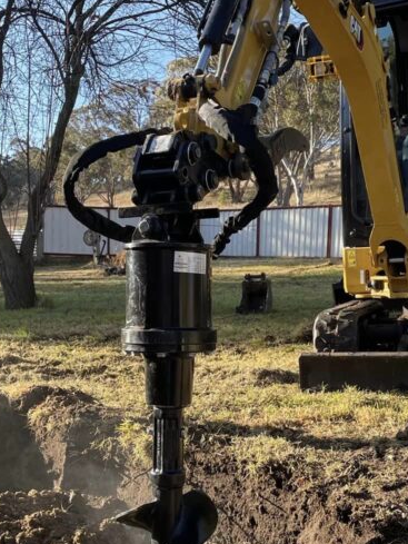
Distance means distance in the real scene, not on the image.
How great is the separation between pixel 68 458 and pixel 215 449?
3.36 feet

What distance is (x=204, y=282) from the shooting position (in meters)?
3.22

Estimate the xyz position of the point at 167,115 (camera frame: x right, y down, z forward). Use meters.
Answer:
(-0.68, -2.93, 16.37)

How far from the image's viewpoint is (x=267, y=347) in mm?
8683

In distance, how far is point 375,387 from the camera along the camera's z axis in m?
6.47

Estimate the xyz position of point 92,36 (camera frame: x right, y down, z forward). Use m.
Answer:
(-1.59, -3.38, 12.65)

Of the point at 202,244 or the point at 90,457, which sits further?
the point at 90,457

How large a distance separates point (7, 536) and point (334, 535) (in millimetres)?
1761

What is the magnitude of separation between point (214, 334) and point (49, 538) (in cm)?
182

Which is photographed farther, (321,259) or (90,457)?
(321,259)

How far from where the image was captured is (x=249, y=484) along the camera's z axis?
14.6 feet

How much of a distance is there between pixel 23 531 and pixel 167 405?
168 centimetres

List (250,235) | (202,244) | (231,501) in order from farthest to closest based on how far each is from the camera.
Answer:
(250,235) > (231,501) > (202,244)

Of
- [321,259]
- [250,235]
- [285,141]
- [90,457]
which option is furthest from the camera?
[250,235]

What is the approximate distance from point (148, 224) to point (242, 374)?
13.6 feet

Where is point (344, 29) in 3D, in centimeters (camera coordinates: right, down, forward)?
(98, -169, 605)

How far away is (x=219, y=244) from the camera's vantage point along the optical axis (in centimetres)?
344

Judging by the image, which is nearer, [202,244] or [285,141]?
[202,244]

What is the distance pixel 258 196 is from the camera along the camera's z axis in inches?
132

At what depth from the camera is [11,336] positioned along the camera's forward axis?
1020 cm

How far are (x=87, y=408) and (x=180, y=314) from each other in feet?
9.71

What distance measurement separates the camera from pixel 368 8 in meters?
6.44

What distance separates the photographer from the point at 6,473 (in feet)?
19.4
